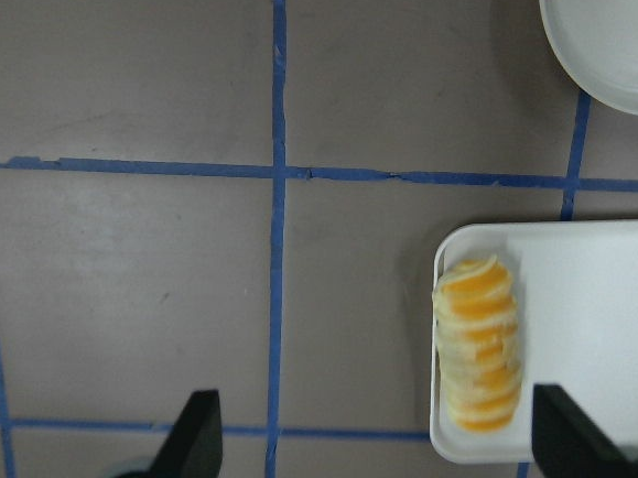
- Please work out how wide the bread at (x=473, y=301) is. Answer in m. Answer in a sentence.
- The bread at (x=473, y=301) is approximately 0.062 m in width.
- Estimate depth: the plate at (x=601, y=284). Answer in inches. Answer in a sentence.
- The distance from the camera to the plate at (x=601, y=284) is 17.0 in.
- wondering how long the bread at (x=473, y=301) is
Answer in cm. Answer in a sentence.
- The true length of the bread at (x=473, y=301), not its pixel size, is 14.0 cm.
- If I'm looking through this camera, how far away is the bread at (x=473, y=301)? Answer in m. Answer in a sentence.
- The depth of the bread at (x=473, y=301) is 0.388 m.
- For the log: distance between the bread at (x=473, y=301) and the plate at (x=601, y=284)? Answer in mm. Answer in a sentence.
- The distance of the bread at (x=473, y=301) from the plate at (x=601, y=284) is about 128 mm.
